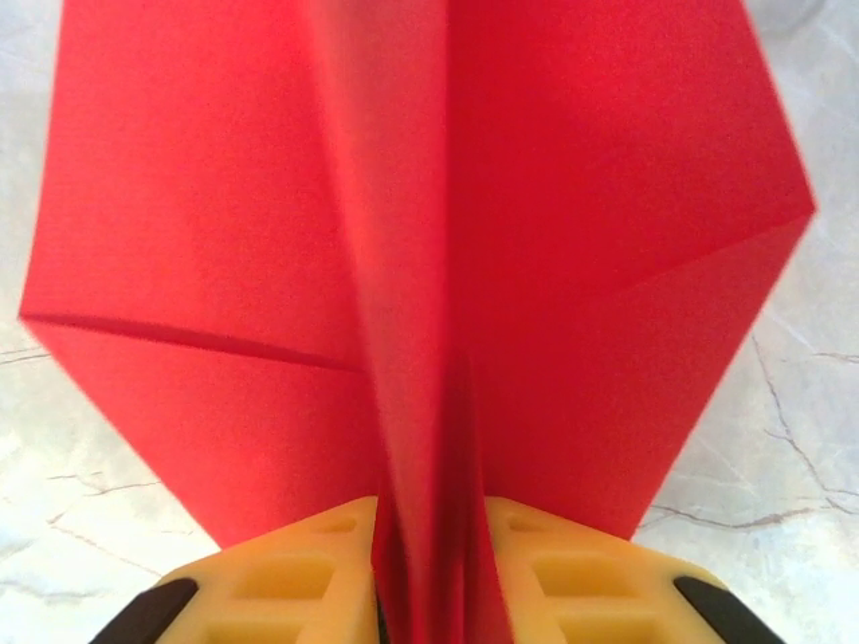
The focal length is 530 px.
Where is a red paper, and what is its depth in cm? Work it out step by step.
Location: (431, 255)
Opposite edges: (27, 322), (749, 322)
Apparent size = 749 - 27 = 722 px
True size: about 12.3 cm
Distance from the camera = focal length * true size / apparent size = 530 * 12.3 / 722 = 9.0 cm
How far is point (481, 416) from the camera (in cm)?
8.8
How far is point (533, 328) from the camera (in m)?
0.086
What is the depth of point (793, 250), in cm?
8.3
